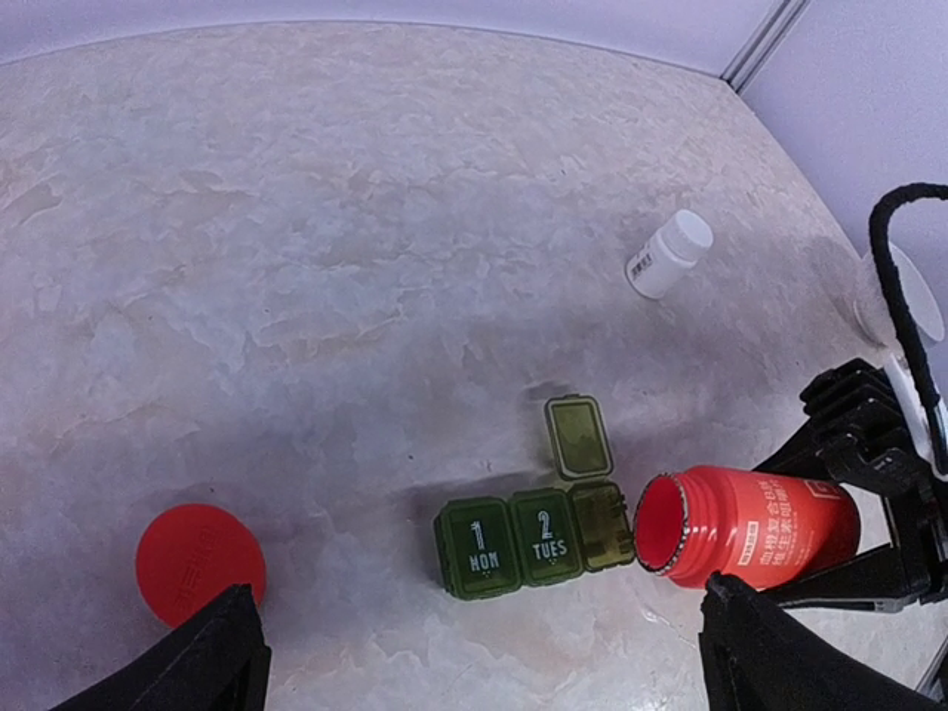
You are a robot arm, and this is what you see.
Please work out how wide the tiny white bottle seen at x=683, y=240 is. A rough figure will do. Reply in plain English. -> The tiny white bottle seen at x=683, y=240 has a width of 3 centimeters.
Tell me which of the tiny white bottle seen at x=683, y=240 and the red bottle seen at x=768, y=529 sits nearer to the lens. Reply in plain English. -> Looking at the tiny white bottle seen at x=683, y=240 and the red bottle seen at x=768, y=529, the camera sits closer to the red bottle.
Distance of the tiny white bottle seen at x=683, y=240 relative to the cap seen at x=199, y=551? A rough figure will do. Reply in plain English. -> A string stretched from the cap seen at x=199, y=551 to the tiny white bottle seen at x=683, y=240 would measure 29 centimeters.
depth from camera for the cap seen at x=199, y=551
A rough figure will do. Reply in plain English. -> From where the picture was taken, the cap seen at x=199, y=551 is about 17 centimeters away.
